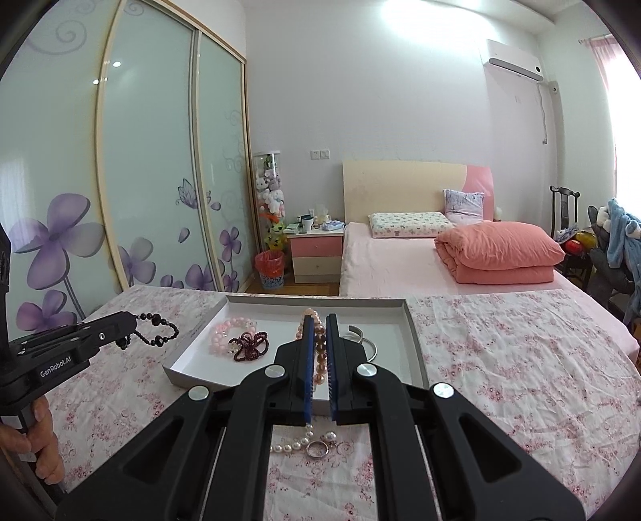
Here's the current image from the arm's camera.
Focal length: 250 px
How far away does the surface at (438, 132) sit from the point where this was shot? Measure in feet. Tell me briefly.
Roughly 6.2 feet.

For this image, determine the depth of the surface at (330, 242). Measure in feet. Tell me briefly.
6.7 feet from the camera.

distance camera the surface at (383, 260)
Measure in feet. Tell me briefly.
About 4.7 feet.

